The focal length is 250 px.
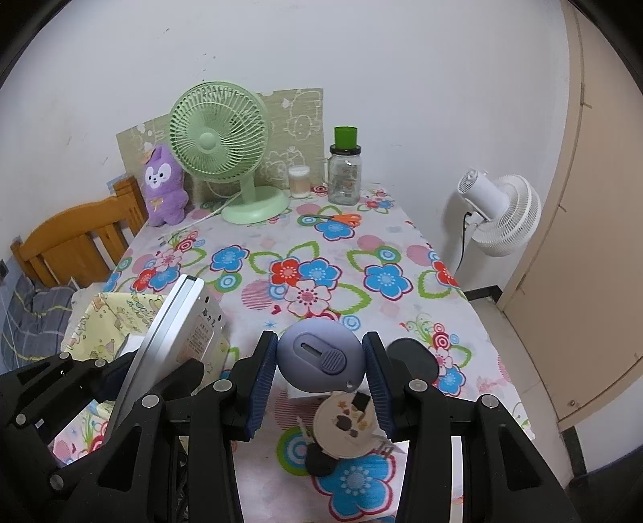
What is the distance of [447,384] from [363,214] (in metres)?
0.41

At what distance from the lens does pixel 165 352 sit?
0.10 metres

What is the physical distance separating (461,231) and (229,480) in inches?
41.31

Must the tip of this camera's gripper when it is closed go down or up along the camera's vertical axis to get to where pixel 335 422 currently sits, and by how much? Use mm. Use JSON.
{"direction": "down", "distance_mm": 112}

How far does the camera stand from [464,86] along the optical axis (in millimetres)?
485

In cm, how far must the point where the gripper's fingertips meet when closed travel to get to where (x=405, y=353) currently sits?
19.2

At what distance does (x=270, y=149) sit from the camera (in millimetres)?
595

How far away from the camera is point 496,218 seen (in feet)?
1.97

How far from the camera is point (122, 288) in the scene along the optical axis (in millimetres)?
399

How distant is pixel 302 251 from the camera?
0.46 m

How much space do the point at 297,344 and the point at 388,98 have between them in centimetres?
68.7

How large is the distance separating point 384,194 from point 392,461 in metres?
0.60

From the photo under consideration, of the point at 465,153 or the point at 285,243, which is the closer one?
the point at 285,243

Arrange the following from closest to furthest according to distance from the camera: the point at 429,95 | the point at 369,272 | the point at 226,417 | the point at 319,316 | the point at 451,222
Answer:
the point at 226,417
the point at 319,316
the point at 369,272
the point at 429,95
the point at 451,222

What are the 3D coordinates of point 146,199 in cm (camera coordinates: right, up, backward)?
(-46.0, 20.3, -52.1)

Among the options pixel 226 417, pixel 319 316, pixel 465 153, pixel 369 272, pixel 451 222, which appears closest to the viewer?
pixel 226 417

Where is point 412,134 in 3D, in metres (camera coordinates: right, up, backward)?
(0.274, 0.414, -0.604)

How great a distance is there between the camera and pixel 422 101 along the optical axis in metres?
0.53

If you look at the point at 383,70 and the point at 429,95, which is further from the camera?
the point at 429,95

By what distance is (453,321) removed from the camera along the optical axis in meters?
0.33

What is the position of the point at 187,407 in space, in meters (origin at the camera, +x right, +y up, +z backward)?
(-0.047, -0.046, -0.069)

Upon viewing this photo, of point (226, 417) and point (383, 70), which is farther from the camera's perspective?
point (383, 70)

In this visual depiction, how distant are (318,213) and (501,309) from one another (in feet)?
4.27

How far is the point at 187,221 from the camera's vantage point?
0.57 metres

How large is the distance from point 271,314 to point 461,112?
786 mm

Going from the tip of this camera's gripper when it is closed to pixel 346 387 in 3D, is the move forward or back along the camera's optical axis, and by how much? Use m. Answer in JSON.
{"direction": "back", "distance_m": 0.026}

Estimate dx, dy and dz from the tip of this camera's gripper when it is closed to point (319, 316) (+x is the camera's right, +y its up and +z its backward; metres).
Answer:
(-0.001, -0.021, -0.218)
